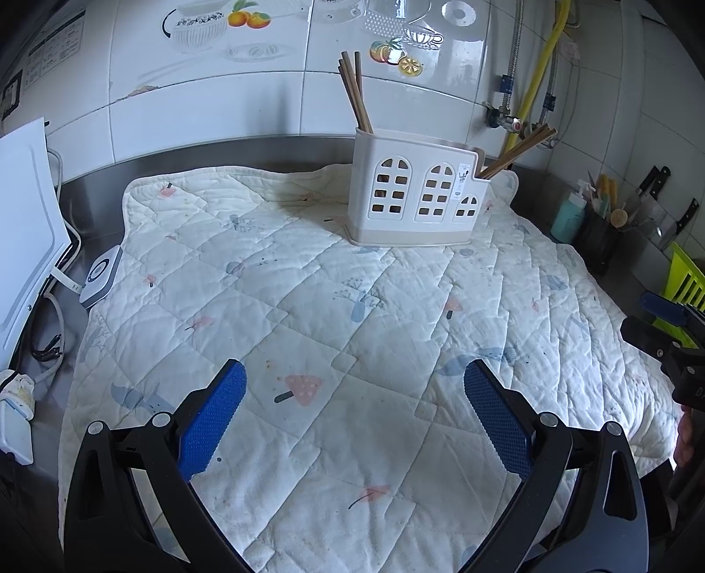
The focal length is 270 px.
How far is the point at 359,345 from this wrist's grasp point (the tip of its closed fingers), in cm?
9.7

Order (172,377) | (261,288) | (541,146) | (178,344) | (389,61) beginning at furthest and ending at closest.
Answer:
1. (541,146)
2. (389,61)
3. (261,288)
4. (178,344)
5. (172,377)

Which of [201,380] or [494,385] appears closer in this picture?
[494,385]

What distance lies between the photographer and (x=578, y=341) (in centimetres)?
24.7

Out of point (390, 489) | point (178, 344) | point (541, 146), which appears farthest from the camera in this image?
point (541, 146)

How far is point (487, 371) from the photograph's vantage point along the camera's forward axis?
9.6 cm

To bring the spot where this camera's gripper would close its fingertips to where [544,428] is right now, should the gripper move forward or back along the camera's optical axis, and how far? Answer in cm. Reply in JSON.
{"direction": "back", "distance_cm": 7.3}

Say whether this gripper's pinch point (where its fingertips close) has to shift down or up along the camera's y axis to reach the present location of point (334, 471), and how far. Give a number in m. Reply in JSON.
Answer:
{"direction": "down", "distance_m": 0.084}

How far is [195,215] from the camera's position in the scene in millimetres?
356

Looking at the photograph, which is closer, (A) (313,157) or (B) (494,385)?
(B) (494,385)

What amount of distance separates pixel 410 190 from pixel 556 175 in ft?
1.87

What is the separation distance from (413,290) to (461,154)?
17.9 centimetres

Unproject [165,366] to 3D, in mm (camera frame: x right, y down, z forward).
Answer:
(-157, 68, 176)

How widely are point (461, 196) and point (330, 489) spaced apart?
354 millimetres

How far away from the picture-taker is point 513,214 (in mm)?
543

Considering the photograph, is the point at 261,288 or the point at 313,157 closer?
the point at 261,288

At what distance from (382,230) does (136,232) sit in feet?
1.24

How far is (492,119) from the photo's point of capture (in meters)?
0.43

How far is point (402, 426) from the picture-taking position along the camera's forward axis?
0.17m

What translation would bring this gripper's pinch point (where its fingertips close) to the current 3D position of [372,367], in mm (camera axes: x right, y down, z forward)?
(14, 31, 80)

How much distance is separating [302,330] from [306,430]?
0.09m

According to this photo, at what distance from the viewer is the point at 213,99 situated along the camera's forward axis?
29.5 centimetres

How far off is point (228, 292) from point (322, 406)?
0.15 m

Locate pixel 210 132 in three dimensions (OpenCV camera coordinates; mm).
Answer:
(-224, -237, 328)

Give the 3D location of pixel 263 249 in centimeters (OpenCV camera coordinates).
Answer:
(-11.1, -4.3, 31.4)

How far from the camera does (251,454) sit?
0.14m

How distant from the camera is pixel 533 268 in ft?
1.20
